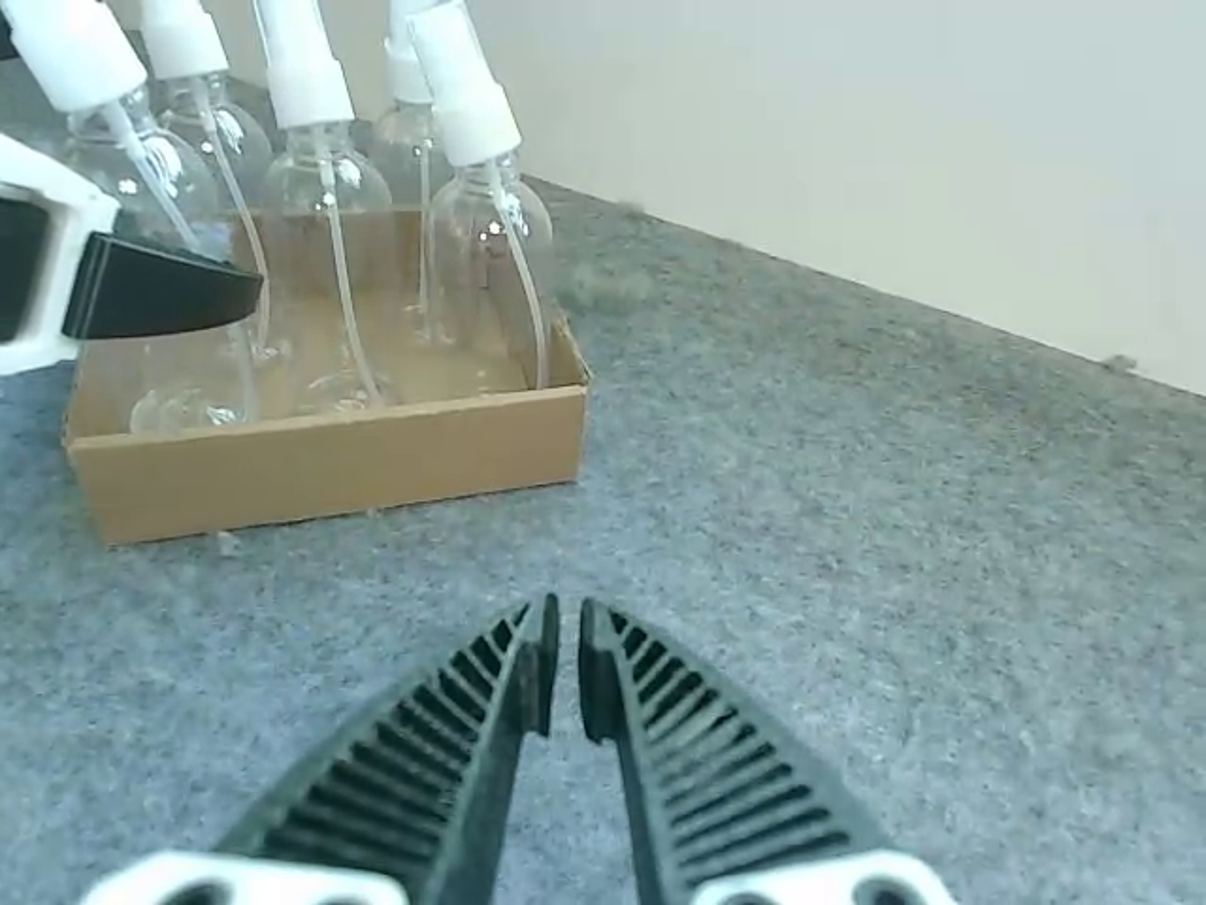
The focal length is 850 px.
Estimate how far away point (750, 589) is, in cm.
27.9
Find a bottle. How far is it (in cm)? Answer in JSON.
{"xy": [492, 227], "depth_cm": 25.9}
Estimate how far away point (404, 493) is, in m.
0.277
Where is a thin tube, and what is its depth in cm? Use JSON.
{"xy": [321, 140], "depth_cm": 25.5}
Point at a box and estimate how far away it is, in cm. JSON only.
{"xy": [438, 447], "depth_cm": 26.8}
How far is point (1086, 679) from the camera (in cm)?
26.5
